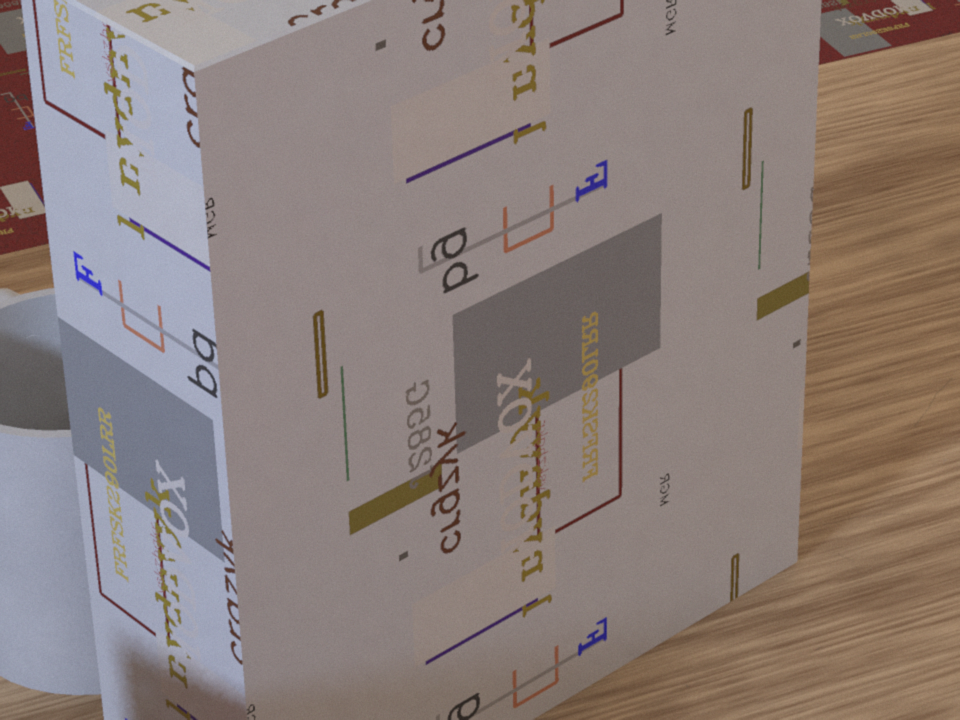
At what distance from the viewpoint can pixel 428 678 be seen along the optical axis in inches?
27.74

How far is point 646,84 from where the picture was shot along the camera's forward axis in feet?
2.21

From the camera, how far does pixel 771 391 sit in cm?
75.2

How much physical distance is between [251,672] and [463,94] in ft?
0.44

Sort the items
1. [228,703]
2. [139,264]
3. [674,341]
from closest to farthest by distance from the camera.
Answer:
[139,264] → [228,703] → [674,341]

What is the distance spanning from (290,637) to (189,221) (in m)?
0.11

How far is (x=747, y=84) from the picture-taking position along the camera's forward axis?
69.6cm

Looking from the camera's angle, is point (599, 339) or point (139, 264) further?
point (599, 339)

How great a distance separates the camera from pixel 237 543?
2.105ft

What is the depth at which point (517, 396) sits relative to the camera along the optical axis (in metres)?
0.69

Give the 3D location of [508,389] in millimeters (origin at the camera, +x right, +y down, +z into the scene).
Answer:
(6, 7, 682)

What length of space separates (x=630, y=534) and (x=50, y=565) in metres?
0.14

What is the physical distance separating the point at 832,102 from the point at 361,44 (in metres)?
0.42

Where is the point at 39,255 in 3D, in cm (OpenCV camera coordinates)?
(-13.5, -3.2, 93.1)

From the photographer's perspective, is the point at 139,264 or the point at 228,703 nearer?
the point at 139,264

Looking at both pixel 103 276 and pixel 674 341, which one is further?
pixel 674 341

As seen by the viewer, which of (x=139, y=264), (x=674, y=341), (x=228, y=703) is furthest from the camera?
(x=674, y=341)

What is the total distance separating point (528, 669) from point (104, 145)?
18.5 cm

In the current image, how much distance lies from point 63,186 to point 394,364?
0.08 meters

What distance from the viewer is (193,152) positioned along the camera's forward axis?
1.941 ft

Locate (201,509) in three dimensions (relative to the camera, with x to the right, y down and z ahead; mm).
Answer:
(-59, 32, 645)

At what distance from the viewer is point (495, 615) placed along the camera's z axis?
712 mm

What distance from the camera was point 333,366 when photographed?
2.099 ft
